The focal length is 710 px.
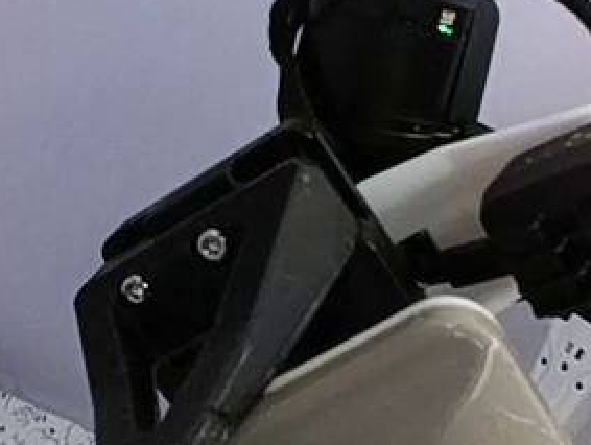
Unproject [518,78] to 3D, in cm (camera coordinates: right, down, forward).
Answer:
(20.4, -12.9, 61.9)

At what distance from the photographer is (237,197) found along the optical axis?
0.15m

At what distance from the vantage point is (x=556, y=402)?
478 mm

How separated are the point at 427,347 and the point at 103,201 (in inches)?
25.84

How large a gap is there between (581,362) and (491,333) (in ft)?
1.38

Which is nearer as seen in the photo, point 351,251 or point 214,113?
point 351,251

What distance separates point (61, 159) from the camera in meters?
0.71

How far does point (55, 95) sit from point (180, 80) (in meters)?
0.14

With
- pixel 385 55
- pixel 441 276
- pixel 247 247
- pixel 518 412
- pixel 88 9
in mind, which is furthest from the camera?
pixel 88 9

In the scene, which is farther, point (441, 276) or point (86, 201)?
point (86, 201)

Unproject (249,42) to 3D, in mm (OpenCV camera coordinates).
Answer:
(-43, -166, 646)

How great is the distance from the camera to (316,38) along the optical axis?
22.4 cm

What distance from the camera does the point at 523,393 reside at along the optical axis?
0.325ft

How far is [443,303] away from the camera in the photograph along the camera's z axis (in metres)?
0.10

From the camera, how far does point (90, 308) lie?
0.16 m

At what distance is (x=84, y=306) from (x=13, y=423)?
63.0cm

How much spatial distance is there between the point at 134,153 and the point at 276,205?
0.58m

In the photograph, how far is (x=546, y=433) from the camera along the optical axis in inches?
3.93

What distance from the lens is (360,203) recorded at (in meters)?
0.18

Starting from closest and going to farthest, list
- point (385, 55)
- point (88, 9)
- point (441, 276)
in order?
1. point (441, 276)
2. point (385, 55)
3. point (88, 9)

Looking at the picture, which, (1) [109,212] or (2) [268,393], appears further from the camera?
(1) [109,212]

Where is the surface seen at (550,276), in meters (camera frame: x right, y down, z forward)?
(0.057, 0.013, 0.153)

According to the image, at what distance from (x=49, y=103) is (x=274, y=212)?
0.62 meters
